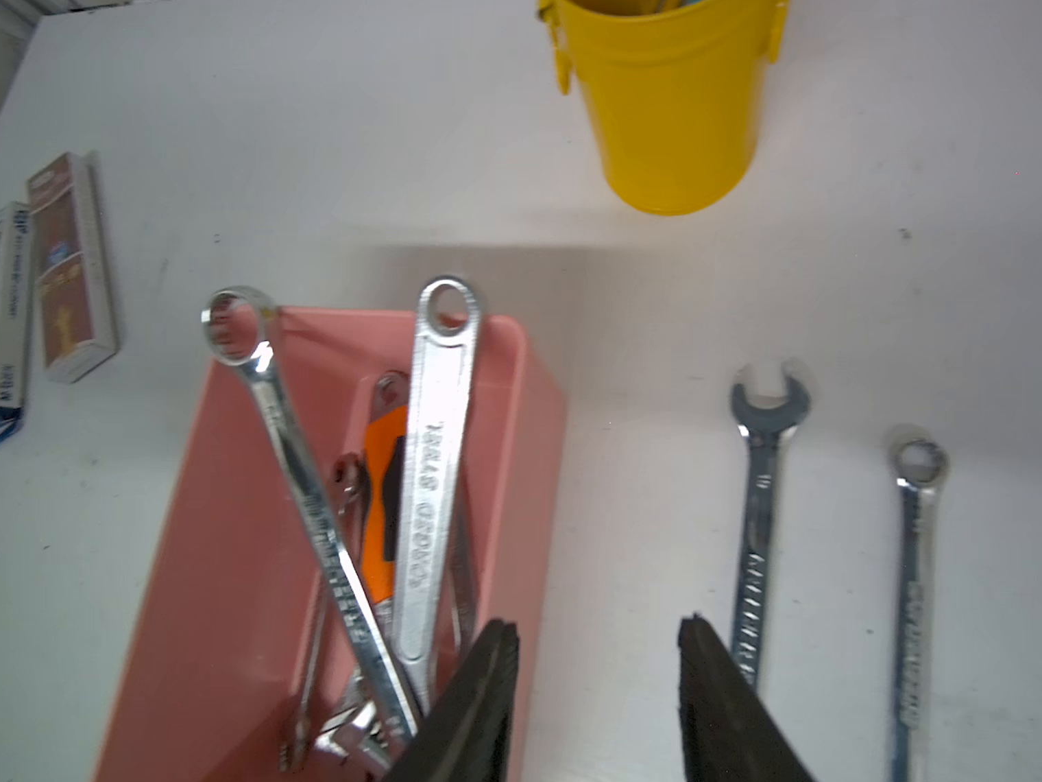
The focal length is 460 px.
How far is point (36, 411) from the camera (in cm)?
35.4
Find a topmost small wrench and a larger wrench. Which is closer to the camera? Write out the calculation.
Topmost small wrench: pixel (768, 424), depth ≈ 22.8 cm
Larger wrench: pixel (443, 341), depth ≈ 18.1 cm
Comparison: 18.1 < 22.8
Closer: larger wrench
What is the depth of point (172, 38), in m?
0.440
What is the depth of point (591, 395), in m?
0.257
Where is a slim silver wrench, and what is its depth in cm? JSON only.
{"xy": [238, 319], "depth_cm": 21.3}
